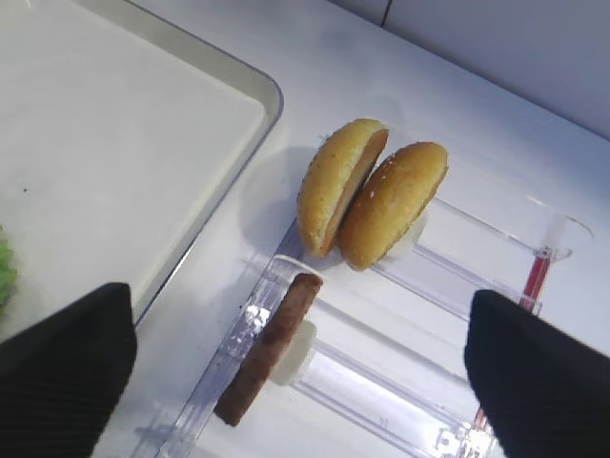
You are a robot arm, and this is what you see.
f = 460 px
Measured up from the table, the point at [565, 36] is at 6.9cm.
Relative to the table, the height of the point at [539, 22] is 7.0cm.
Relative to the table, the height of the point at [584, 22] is 8.6cm.
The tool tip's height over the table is 20.0cm.
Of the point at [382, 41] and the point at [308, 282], the point at [382, 41] is lower.
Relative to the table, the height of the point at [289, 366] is 5.5cm.
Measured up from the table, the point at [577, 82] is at 3.8cm.
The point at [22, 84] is 0.0cm above the table.
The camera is 32.3cm above the table.
